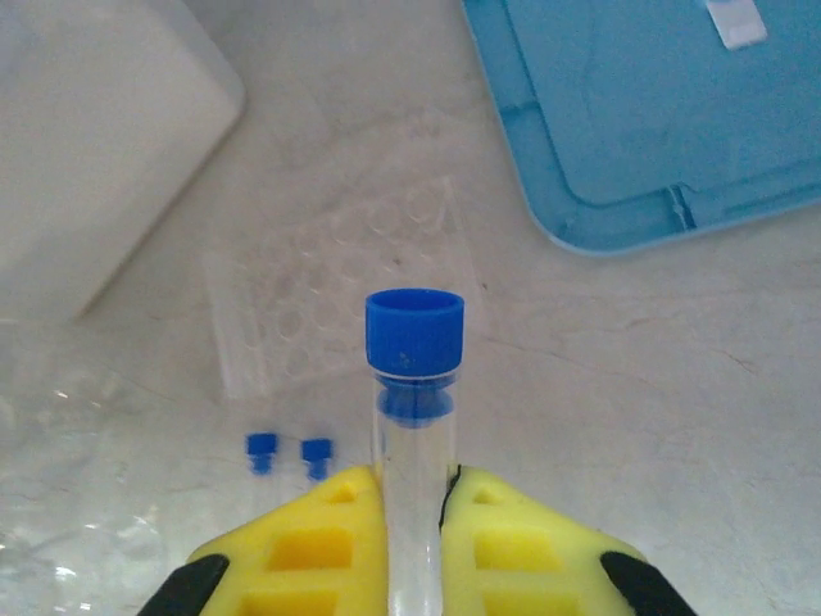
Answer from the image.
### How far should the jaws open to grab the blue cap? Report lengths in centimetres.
1.5

